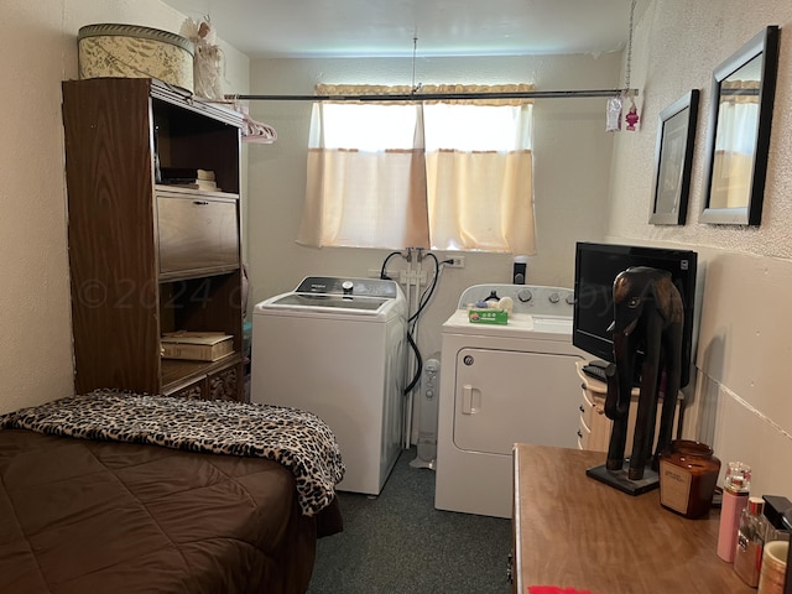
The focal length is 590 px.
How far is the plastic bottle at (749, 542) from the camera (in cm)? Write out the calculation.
Endpoints: (759, 497), (747, 585)
Physical size ≈ 14.8 cm
Apparent size = sqrt((759 - 747)^2 + (585 - 497)^2) = 89 px
Distance = focal length * physical size / apparent size = 590 * 14.8 / 89 = 98.1 cm
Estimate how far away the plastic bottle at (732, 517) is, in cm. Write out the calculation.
Endpoints: (740, 462), (724, 561)
Physical size ≈ 18.1 cm
Apparent size = sqrt((740 - 724)^2 + (561 - 462)^2) = 100 px
Distance = focal length * physical size / apparent size = 590 * 18.1 / 100 = 106.8 cm
